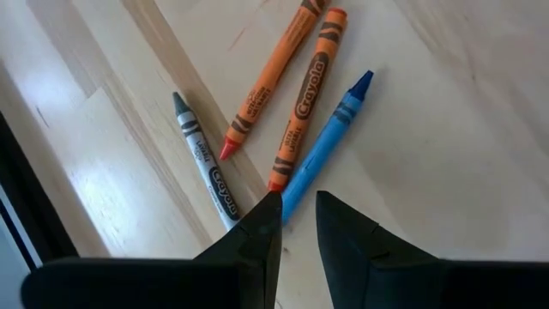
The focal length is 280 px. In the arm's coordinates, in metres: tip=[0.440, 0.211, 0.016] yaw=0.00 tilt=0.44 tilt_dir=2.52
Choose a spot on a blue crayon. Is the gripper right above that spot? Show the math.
Blue crayon: pixel (338, 124)
Going straight down, the gripper lands at: (315, 193)
Gap right in the image ≈ 0.011 m
Gap up in the image ≈ 0.031 m
Image right, in the arm's axes = (cos(yaw), sin(yaw)) = (cos(0.00), sin(0.00)) = (1.000, 0.000)
Image up, in the arm's axes = (-sin(yaw), cos(yaw)) = (0.000, 1.000)
Move = gap right · image right + gap up · image up = 0.011 · (1.000, 0.000) + 0.031 · (0.000, 1.000) = (0.011, 0.031) m
New position = tip + move = (0.440, 0.211) + (0.011, 0.031) = (0.451, 0.242) m
Distance to move = √(0.011² + 0.031²) = 0.033 m
Lined up (within 0.02 m)? 0.033 ≥ 0.02, so no
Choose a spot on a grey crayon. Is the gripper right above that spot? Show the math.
Grey crayon: pixel (221, 197)
Going straight down, the gripper lands at: (315, 193)
Gap right in the image ≈ -0.044 m
Gap up in the image ≈ -0.004 m
Image right, in the arm's axes = (cos(yaw), sin(yaw)) = (cos(0.00), sin(0.00)) = (1.000, 0.000)
Image up, in the arm's axes = (-sin(yaw), cos(yaw)) = (0.000, 1.000)
Move = gap right · image right + gap up · image up = -0.044 · (1.000, 0.000) + (-0.004) · (0.000, 1.000) = (-0.044, -0.004) m
New position = tip + move = (0.440, 0.211) + (-0.044, -0.004) = (0.396, 0.207) m
Distance to move = √((-0.044)² + (-0.004)²) = 0.044 m
Lined up (within 0.02 m)? 0.044 ≥ 0.02, so no
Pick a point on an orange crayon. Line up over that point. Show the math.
Orange crayon: pixel (334, 25)
Going straight down, the gripper lands at: (315, 193)
Gap right in the image ≈ 0.009 m
Gap up in the image ≈ 0.072 m
Image right, in the arm's axes = (cos(yaw), sin(yaw)) = (cos(0.00), sin(0.00)) = (1.000, 0.000)
Image up, in the arm's axes = (-sin(yaw), cos(yaw)) = (0.000, 1.000)
Move = gap right · image right + gap up · image up = 0.009 · (1.000, 0.000) + 0.072 · (0.000, 1.000) = (0.009, 0.072) m
New position = tip + move = (0.440, 0.211) + (0.009, 0.072) = (0.449, 0.283) m
Distance to move = √(0.009² + 0.072²) = 0.073 m
Lined up to begin with (within 0.02 m)? 0.073 ≥ 0.02, so no
